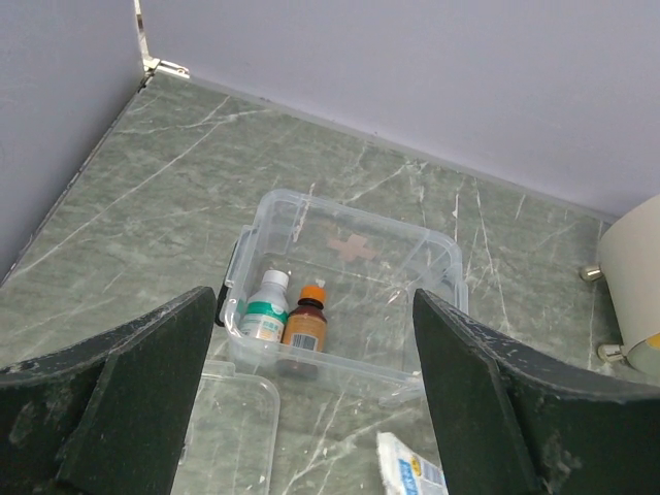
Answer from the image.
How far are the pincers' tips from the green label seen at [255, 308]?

28.6 cm.

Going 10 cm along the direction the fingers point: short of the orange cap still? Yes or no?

Yes.

